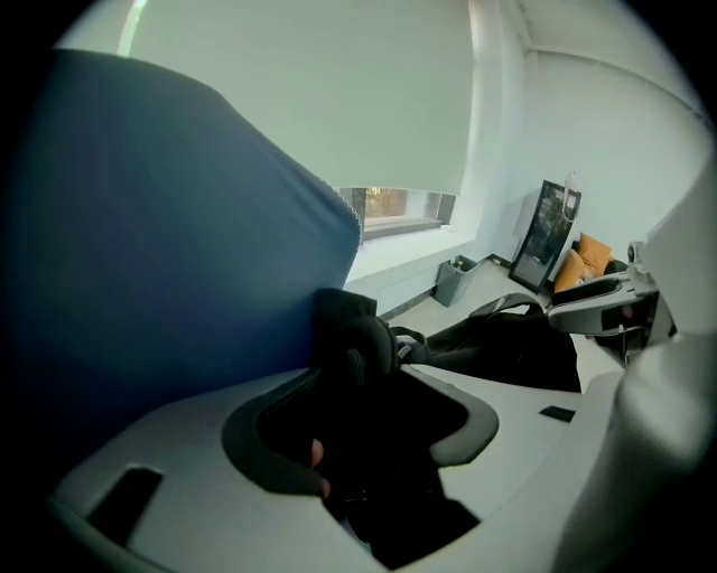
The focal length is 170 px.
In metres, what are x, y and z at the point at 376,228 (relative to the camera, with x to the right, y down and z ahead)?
(0.103, -0.318, 0.921)

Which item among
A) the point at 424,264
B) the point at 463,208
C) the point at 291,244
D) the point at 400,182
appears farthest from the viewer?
the point at 463,208

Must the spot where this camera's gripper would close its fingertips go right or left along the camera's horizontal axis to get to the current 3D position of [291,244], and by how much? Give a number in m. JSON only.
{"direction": "left", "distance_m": 0.074}

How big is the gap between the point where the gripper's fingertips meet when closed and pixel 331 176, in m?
0.611

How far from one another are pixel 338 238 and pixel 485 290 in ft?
4.631

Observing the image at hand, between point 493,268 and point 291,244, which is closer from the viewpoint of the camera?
point 291,244

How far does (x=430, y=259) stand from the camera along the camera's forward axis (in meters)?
0.817

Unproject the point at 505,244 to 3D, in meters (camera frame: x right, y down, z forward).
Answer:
(1.589, -0.441, 1.462)

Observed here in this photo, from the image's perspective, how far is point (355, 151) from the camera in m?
0.520

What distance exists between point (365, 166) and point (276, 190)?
1.917 feet

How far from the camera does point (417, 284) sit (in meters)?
0.903

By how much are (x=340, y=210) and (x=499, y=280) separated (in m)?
1.708

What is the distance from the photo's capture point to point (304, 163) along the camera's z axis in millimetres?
456

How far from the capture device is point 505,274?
137.7cm

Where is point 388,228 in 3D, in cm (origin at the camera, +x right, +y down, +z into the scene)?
(17.1, -32.8, 94.6)

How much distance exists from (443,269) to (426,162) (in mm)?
602

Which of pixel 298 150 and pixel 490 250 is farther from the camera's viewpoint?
pixel 490 250

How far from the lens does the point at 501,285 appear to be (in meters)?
1.221

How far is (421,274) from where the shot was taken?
877 millimetres

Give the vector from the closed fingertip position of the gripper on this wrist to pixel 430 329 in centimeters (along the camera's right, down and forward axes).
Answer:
(39.0, 19.3, 76.8)

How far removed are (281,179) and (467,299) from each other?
1.278m

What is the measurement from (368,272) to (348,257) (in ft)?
1.285

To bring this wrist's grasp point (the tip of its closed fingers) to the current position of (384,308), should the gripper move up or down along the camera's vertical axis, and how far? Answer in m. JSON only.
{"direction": "down", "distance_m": 0.061}

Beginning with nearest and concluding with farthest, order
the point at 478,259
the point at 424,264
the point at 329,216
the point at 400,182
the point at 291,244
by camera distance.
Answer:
1. the point at 291,244
2. the point at 329,216
3. the point at 400,182
4. the point at 424,264
5. the point at 478,259

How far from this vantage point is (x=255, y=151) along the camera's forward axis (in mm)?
113

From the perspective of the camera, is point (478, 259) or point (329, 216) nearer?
point (329, 216)

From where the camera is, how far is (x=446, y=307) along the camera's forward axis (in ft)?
3.321
